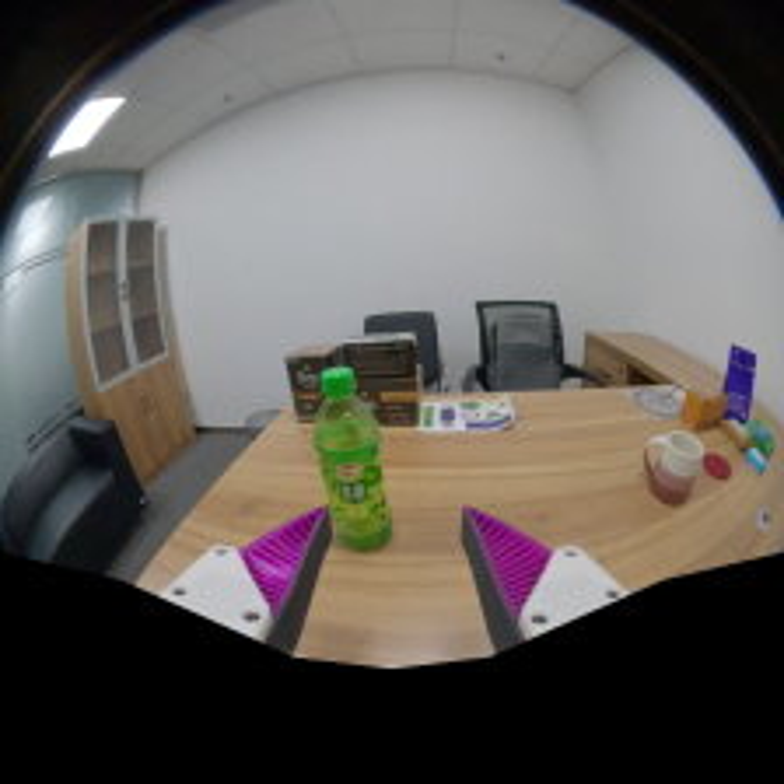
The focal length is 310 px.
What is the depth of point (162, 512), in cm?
135.5
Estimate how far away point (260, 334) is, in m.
1.873
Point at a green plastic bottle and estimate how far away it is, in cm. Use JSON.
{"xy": [348, 435], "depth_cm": 25.7}
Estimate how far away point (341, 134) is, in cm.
135.6
